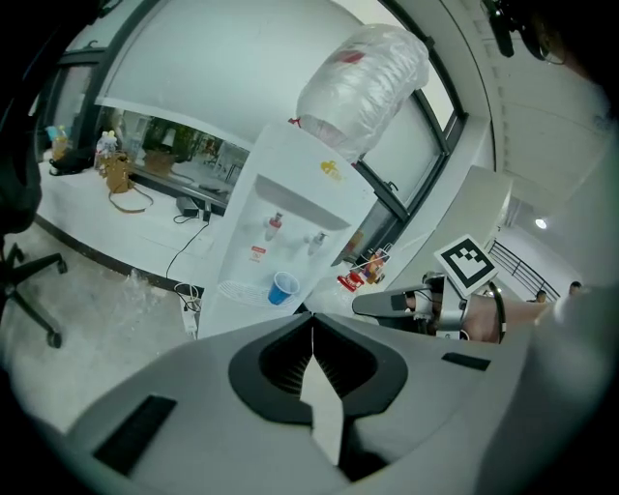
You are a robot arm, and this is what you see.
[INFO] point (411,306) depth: 15 centimeters.
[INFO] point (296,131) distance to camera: 21 centimeters.
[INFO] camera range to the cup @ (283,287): 39 centimeters.
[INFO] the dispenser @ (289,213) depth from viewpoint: 33 centimeters.
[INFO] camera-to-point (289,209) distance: 32 centimeters.
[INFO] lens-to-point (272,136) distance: 21 centimeters.
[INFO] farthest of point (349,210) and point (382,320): Point (349,210).
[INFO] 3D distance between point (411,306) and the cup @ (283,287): 32 centimeters.
